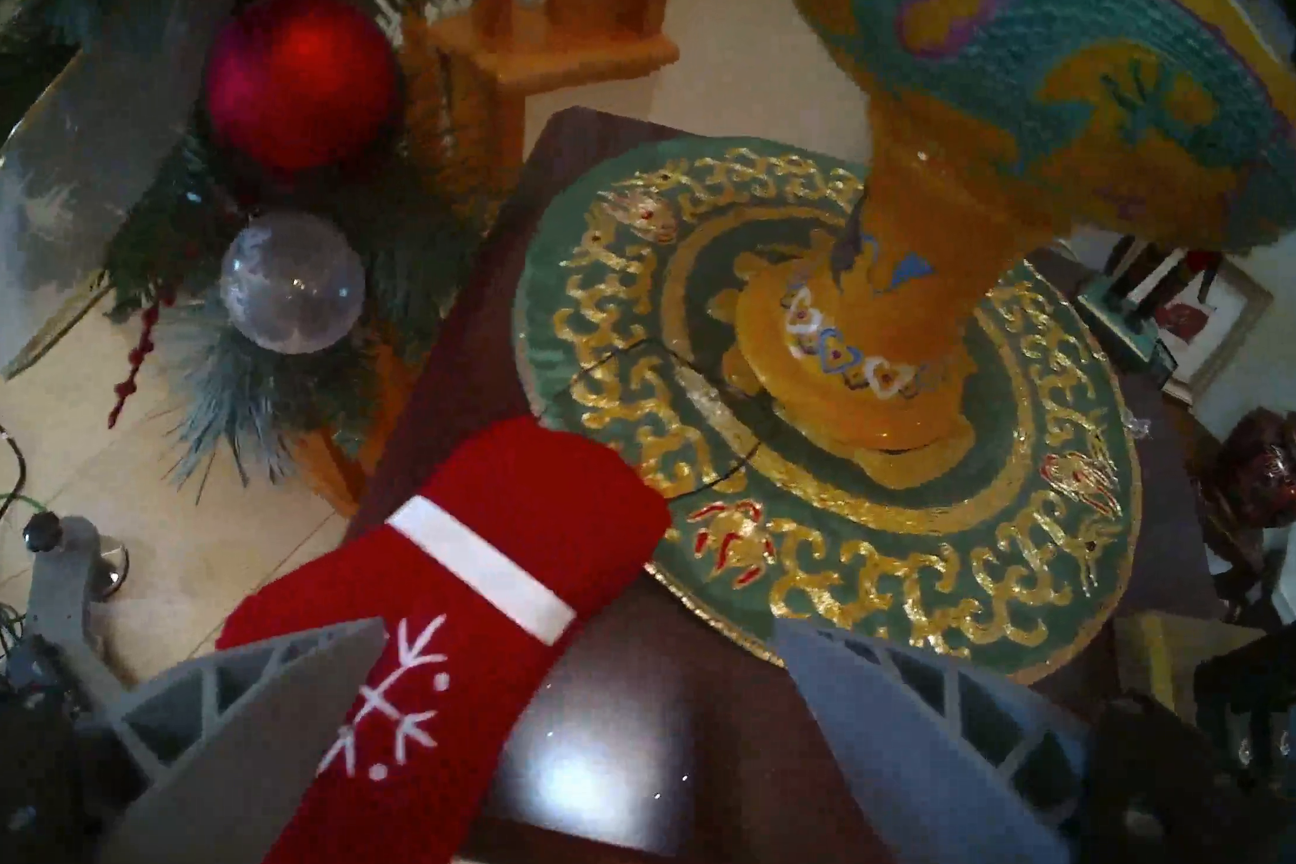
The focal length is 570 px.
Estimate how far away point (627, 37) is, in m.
0.614
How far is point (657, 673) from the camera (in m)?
0.146
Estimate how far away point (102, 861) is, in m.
0.044
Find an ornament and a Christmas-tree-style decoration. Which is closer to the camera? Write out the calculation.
Ornament: pixel (290, 280), depth ~ 28.7 cm
Christmas-tree-style decoration: pixel (321, 126), depth ~ 19.0 cm
Compare the depths: 19.0 < 28.7
Answer: Christmas-tree-style decoration
